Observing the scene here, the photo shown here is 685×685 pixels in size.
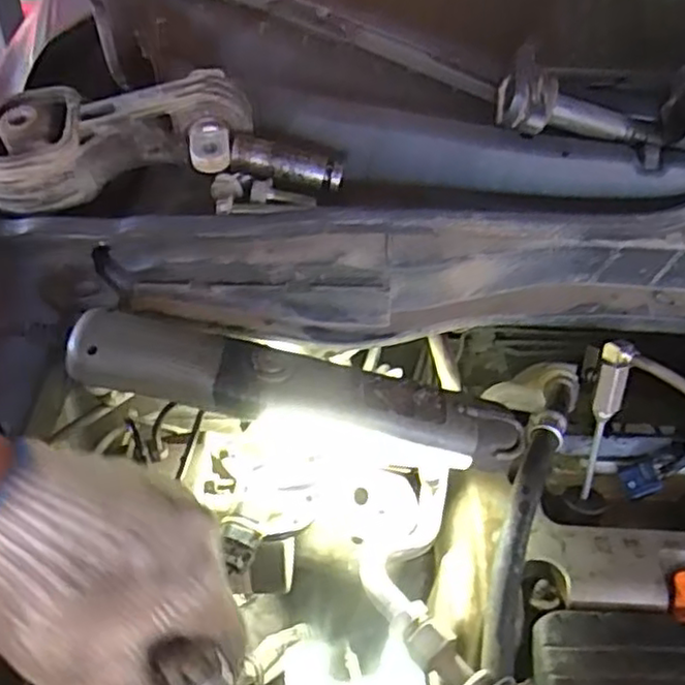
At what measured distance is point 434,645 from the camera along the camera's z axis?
0.400 m

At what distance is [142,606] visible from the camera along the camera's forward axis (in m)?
0.278

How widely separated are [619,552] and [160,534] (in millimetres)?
369

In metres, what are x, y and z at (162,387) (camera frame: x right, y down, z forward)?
(-0.115, 0.029, 0.460)

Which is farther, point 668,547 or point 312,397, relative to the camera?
point 668,547

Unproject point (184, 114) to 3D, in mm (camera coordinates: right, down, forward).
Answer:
(-112, -162, 518)

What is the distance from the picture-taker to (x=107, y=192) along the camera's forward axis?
0.545 meters

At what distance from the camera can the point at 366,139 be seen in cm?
53.8

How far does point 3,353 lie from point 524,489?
356mm

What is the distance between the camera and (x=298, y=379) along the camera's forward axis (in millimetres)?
468

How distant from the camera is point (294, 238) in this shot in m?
0.506

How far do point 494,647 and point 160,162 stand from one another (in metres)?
0.418

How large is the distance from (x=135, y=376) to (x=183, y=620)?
198 mm

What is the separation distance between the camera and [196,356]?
46.4 cm

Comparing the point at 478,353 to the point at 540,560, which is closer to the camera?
the point at 540,560

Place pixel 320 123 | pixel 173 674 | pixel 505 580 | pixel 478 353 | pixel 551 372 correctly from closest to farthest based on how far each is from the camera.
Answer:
pixel 173 674 → pixel 505 580 → pixel 320 123 → pixel 551 372 → pixel 478 353

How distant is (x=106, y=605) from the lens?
0.274 m

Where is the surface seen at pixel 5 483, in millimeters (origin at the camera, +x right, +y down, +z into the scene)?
(-130, 55, 279)

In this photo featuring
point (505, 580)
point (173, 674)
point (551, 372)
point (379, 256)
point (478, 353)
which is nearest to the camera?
point (173, 674)

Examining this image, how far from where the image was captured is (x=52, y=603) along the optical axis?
27.0 centimetres

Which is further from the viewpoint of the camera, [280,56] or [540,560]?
[280,56]

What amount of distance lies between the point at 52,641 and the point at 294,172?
1.155ft

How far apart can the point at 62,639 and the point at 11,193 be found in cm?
35.1
